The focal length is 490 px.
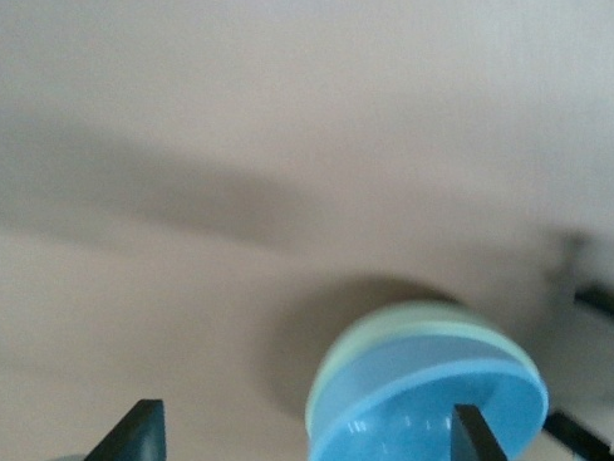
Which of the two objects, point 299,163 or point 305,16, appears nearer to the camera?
point 305,16

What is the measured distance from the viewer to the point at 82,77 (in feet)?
0.797

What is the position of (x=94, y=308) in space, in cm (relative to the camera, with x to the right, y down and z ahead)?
(-12.9, 4.8, 30.3)

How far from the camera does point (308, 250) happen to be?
0.280 metres

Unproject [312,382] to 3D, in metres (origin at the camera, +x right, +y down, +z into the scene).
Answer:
(0.004, 0.102, 0.323)

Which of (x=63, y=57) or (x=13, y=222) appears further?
(x=13, y=222)

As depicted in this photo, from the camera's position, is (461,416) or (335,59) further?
(335,59)

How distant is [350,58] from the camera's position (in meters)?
0.233

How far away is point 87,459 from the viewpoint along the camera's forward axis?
4.72 inches

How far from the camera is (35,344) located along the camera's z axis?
0.317 m

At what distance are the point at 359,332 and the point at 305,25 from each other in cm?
15.9

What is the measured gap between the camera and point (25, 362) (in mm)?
324

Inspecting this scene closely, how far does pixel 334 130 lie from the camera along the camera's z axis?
249mm

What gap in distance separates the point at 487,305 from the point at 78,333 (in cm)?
25.6

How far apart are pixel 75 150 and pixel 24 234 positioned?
0.207ft

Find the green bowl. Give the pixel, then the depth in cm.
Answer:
(398,322), 25.7 cm

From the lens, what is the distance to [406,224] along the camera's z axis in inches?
10.64

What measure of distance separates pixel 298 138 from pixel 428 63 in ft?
0.242
